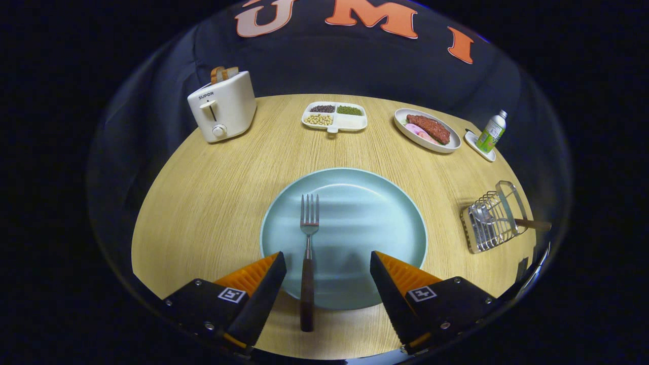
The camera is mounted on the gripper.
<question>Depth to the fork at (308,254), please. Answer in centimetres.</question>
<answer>17 centimetres</answer>
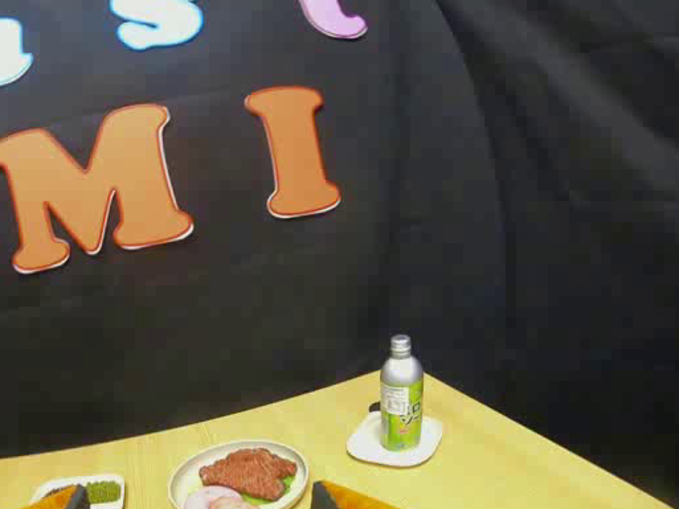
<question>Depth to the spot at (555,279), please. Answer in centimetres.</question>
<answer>94 centimetres</answer>
